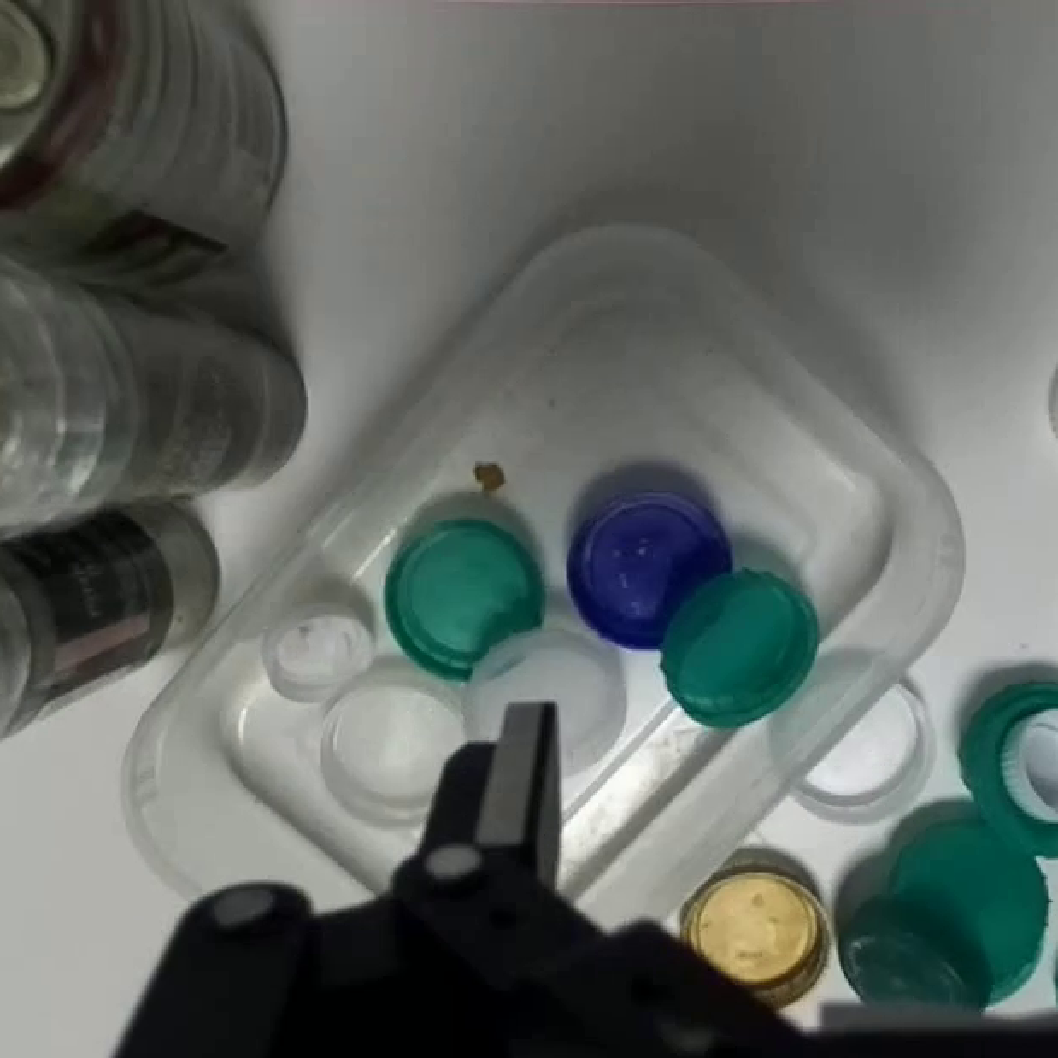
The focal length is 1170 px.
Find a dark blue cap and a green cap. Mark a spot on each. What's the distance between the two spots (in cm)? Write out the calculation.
Dark blue cap: pixel (648, 549), depth ≈ 29.1 cm
Green cap: pixel (740, 646), depth ≈ 27.0 cm
Difference in the image plane ≈ 3.2 cm
Depth difference = 29.1 - 27.0 = 2.1 cm
Straight-line distance = √(difference in the image plane² + depth difference²) = √(3.2² + 2.1²) = 3.8 cm
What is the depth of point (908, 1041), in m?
0.086
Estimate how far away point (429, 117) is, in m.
0.281
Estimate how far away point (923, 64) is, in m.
0.280
